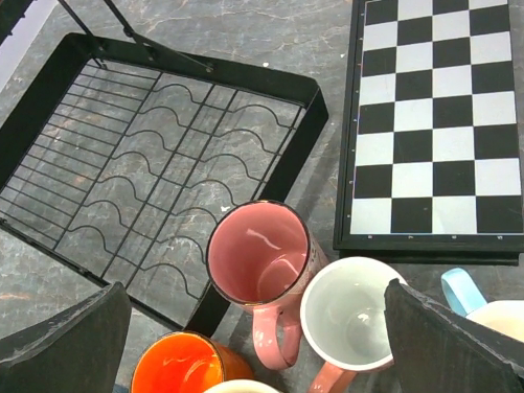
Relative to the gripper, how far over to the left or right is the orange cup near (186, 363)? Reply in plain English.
Close to 65 mm left.

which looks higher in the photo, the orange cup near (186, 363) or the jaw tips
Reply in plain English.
In the photo, the jaw tips appear higher than the orange cup near (186, 363).

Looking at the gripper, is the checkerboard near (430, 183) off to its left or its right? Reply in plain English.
The checkerboard? right.

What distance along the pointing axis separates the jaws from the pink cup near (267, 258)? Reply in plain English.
Estimated 170 mm.

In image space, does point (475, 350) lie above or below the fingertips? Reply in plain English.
Point (475, 350) appears below the fingertips in the camera image.

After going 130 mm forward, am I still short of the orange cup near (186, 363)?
No

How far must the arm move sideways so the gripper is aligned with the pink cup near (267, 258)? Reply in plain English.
That's 8 mm right.

